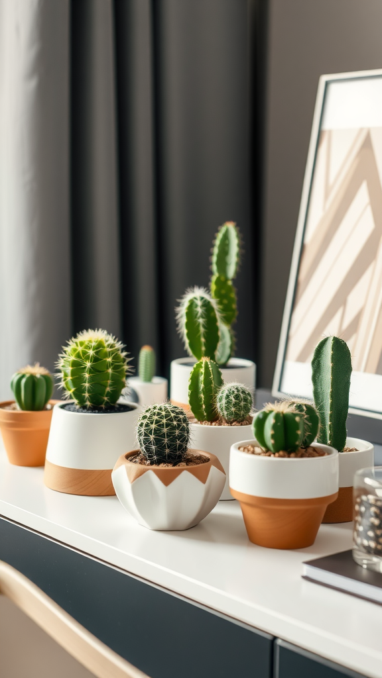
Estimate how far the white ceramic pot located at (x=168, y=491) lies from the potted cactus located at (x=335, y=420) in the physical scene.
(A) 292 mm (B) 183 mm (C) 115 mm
(B) 183 mm
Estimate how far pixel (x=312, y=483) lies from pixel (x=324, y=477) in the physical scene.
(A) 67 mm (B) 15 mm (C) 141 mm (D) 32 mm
(B) 15 mm
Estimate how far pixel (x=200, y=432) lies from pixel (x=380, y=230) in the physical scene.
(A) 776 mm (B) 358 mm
(B) 358 mm
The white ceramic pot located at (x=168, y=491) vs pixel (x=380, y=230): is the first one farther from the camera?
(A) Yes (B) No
(B) No
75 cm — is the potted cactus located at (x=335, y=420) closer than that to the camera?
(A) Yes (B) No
(B) No
